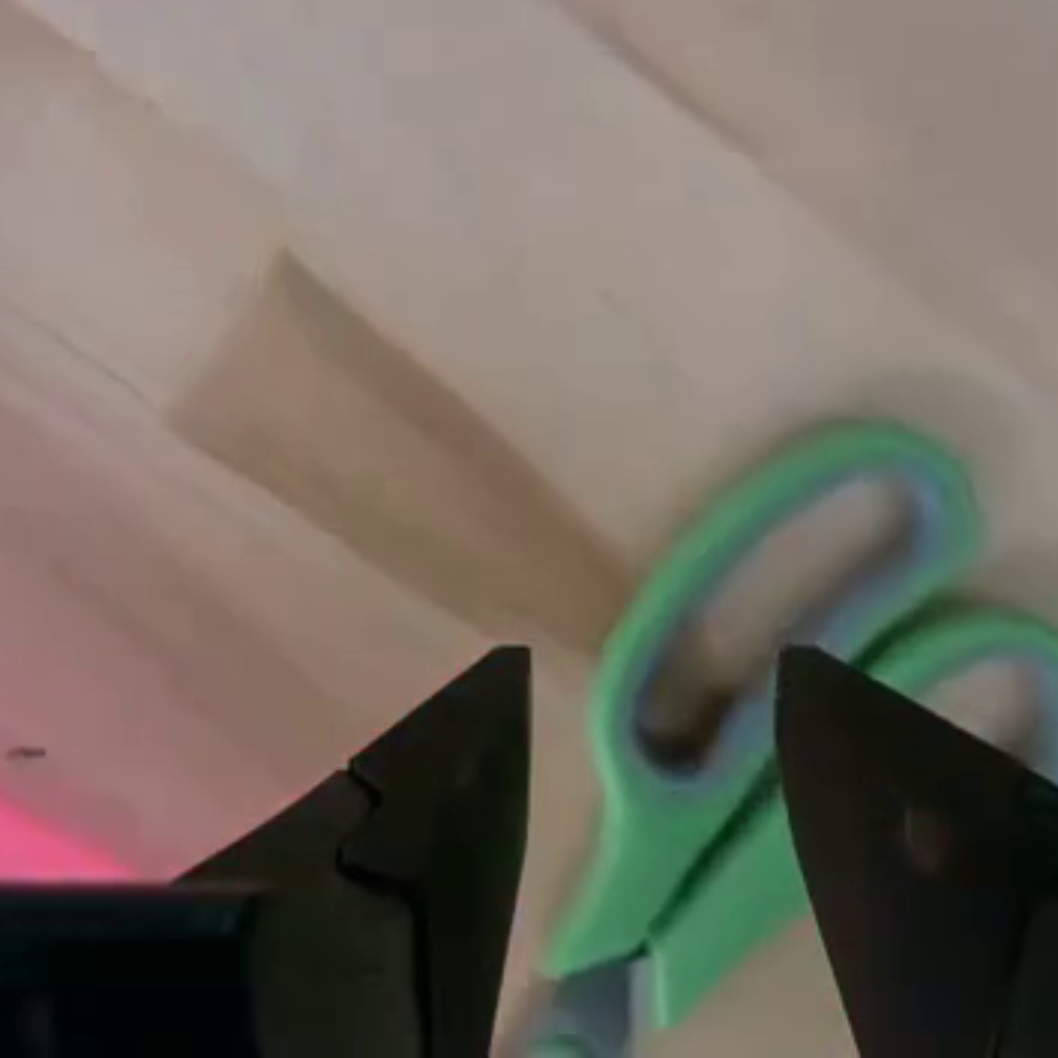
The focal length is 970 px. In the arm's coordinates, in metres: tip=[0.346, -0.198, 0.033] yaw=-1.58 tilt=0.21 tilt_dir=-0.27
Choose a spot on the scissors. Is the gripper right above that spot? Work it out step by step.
Scissors: pixel (690, 891)
Going straight down, the gripper lands at: (624, 593)
Offset right in the image ~ 0.012 m
Offset up in the image ~ -0.054 m
Image right, in the arm's axes = (cos(yaw), sin(yaw)) = (cos(-1.58), sin(-1.58)) = (-0.009, -1.000)
Image up, in the arm's axes = (-sin(yaw), cos(yaw)) = (1.000, -0.009)
Move = offset right * image right + offset up * image up = 0.012 * (-0.009, -1.000) + (-0.054) * (1.000, -0.009) = (-0.054, -0.012) m
New position = tip + move = (0.346, -0.198) + (-0.054, -0.012) = (0.292, -0.210) m
Distance to move = sqrt((-0.054)**2 + (-0.012)**2) = 0.055 m
Lined up (within 0.02 m)? 0.055 >= 0.02, so no
